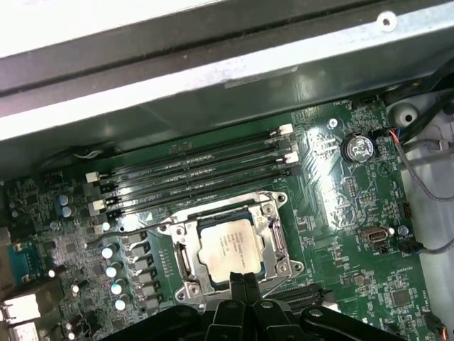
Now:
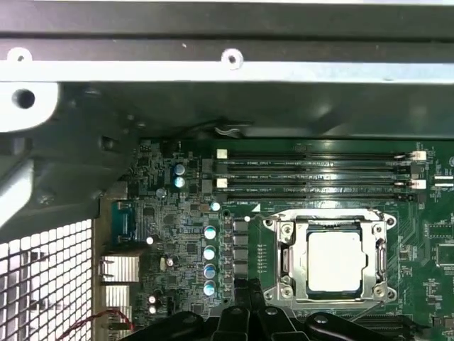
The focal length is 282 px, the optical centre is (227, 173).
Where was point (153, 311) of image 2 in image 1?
[72, 337]
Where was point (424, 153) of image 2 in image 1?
[289, 125]
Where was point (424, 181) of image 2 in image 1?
[295, 153]
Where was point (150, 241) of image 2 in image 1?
[52, 274]
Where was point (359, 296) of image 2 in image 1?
[264, 277]
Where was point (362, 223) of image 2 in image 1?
[250, 207]
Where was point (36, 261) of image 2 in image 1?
out of view
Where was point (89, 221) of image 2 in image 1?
out of view
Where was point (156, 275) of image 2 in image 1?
[72, 301]
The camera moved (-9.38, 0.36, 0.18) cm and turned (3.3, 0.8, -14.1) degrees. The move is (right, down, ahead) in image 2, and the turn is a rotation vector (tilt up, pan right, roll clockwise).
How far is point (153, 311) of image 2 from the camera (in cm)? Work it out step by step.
In image 1: (72, 337)
Lens distortion: small
Without the rotation = (72, 337) rotated by (-3.3, -0.8, 14.1) degrees = (23, 315)
Parallax in x = 23 - 153 = -130 px
Pixels from centre = 23 - 227 = -204 px
Depth = (focal length × move right - pixels from centre × move ahead) / parallax = (282 × (-9.38) - (-204) × 0.18) / (-130) = (-2645.16 - (-36.72)) / (-130) = -2608.44 / (-130) = 20.1 cm
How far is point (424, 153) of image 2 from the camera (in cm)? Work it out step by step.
In image 1: (289, 125)
Lens distortion: small
Without the rotation = (289, 125) rotated by (-3.3, -0.8, 14.1) degrees = (292, 157)
Parallax in x = 292 - 424 = -132 px
Pixels from centre = 292 - 227 = 65 px
Depth = (focal length × move right - pixels from centre × move ahead) / parallax = (282 × (-9.38) - 65 × 0.18) / (-132) = (-2645.16 - 11.7) / (-132) = -2656.86 / (-132) = 20.1 cm
